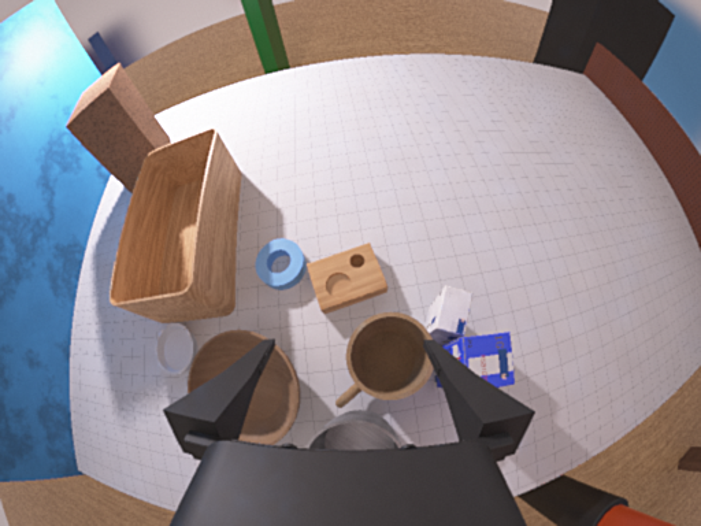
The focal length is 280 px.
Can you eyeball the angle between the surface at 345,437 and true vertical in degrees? 90
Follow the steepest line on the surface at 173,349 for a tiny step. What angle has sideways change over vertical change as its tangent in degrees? 90
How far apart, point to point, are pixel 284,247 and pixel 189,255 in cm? 16.2
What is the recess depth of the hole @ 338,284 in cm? 0.6
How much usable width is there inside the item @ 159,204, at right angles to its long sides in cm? 13.6
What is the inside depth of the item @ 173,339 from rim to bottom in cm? 1.3
